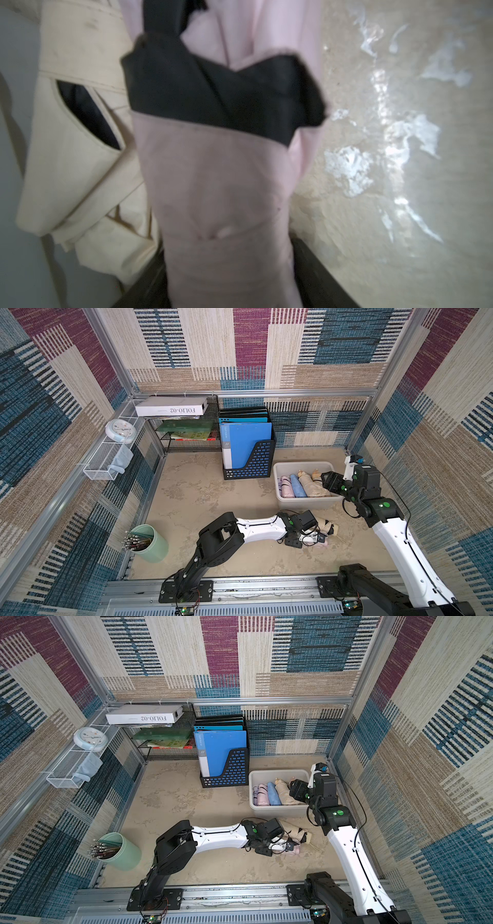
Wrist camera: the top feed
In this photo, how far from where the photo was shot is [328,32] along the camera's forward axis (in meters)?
0.08

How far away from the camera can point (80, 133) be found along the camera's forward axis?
0.06 meters

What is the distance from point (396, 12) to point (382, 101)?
0.113ft

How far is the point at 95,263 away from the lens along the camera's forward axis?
0.263ft

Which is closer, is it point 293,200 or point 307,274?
point 307,274

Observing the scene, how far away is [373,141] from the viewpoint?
81 mm

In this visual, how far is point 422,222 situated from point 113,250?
0.14m

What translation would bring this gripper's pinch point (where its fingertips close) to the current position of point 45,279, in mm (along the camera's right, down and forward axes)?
(-126, 29, 17)

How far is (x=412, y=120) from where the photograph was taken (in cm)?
7.6

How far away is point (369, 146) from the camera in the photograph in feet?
0.27

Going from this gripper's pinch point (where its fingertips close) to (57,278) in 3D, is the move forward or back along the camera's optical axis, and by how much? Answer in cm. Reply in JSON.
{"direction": "forward", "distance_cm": 2.3}

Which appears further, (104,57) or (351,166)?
(351,166)

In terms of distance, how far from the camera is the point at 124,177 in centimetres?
7.3

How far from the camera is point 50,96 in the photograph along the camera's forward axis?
0.07 metres

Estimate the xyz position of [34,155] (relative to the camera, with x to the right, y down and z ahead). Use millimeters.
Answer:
(-80, 2, 68)

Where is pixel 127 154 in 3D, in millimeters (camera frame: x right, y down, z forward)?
(-47, 2, 73)

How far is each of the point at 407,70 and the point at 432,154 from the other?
3.6cm

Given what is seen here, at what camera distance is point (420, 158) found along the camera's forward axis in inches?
3.03

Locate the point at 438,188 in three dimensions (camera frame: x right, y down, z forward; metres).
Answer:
(0.089, 0.016, 0.077)

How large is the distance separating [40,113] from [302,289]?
12.3cm

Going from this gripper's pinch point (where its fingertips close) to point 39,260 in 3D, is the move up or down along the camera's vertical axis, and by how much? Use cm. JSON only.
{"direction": "down", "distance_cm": 1.8}

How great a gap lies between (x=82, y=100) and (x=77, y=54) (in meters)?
0.01

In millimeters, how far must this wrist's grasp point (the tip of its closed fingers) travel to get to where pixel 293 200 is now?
39
